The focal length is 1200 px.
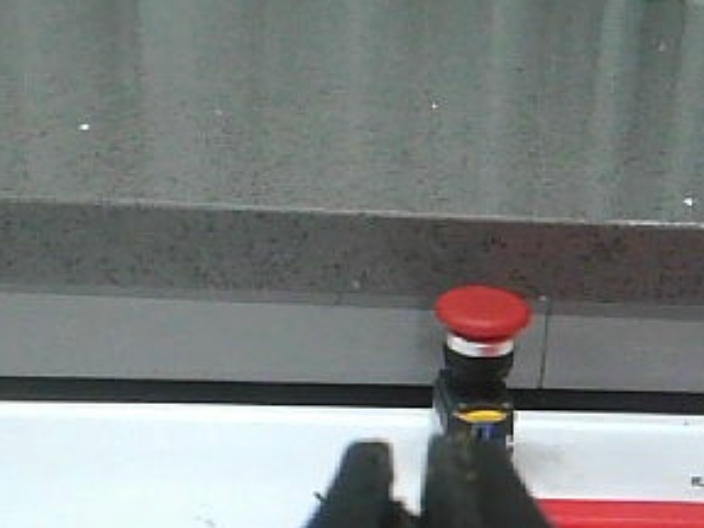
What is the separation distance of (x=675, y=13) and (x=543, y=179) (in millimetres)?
520

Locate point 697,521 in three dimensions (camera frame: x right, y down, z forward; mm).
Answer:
(123, 91, 420)

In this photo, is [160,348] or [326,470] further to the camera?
[160,348]

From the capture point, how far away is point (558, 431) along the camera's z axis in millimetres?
543

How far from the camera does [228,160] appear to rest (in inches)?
22.76

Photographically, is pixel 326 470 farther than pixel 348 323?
No

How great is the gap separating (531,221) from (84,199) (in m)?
0.193

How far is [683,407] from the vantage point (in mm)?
570

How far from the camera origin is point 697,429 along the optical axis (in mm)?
550

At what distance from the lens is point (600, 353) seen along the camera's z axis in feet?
1.832

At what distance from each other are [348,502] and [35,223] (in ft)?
1.437

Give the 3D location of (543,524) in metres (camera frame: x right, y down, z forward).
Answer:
(0.016, 0.022, 0.100)

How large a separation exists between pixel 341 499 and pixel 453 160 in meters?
0.495

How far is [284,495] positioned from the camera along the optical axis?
0.487 metres

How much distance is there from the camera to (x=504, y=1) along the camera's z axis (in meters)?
1.025

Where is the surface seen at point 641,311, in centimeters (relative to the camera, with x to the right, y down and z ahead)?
(13.4, 2.2, 54.6)

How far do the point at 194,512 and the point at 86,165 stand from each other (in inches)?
6.96

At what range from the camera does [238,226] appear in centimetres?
52.2

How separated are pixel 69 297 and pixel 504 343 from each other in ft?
0.646

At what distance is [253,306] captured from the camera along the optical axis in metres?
0.542
